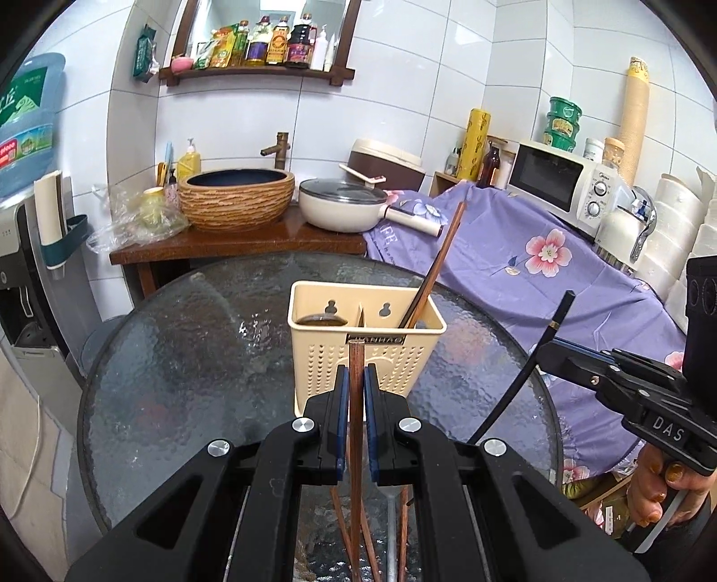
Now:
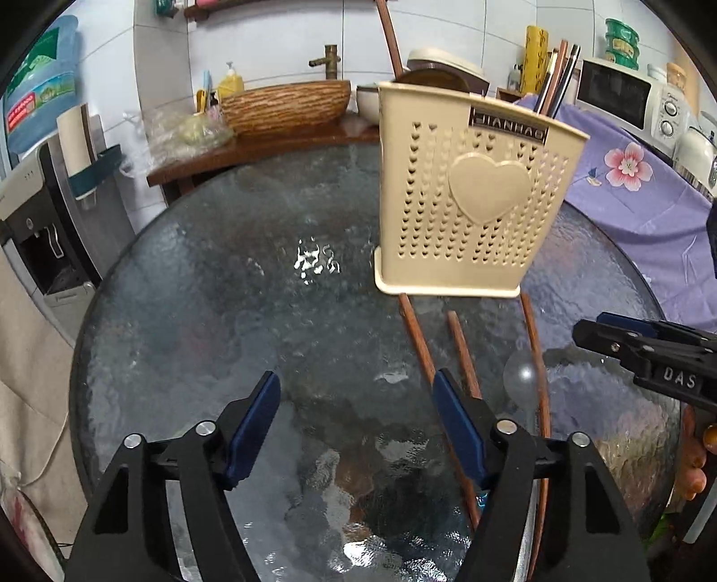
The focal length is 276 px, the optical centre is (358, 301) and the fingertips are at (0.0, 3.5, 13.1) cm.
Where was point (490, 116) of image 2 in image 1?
[360, 337]
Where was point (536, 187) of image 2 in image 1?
[399, 365]
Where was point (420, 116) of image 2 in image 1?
[313, 341]
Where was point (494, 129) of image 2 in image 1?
[364, 343]
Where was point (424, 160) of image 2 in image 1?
[317, 361]
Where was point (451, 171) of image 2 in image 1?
[335, 365]
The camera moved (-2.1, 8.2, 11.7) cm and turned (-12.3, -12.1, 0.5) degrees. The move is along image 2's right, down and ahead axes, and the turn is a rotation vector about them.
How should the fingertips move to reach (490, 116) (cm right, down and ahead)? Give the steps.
In image 1: (360, 337)
Lens distortion: too large to triangulate
Depth ≈ 11.3 cm
Right of the camera ≈ 7.3 cm
Down from the camera ≈ -10.2 cm
Offset = (right, down, depth) - fingertips = (7.3, -10.2, 11.3) - (0.0, 3.5, 13.1) = (7.3, -13.7, -1.8) cm
If I closed now, would that point be between the fingertips? no
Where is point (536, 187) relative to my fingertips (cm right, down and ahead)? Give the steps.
In image 1: (399, 365)
Lens distortion: too large to triangulate
Depth ≈ 14.3 cm
Right of the camera ≈ 11.8 cm
Down from the camera ≈ -7.5 cm
Offset = (right, down, depth) - fingertips = (11.8, -7.5, 14.3) - (0.0, 3.5, 13.1) = (11.8, -11.0, 1.2) cm
If I closed now, would that point be between the fingertips? no
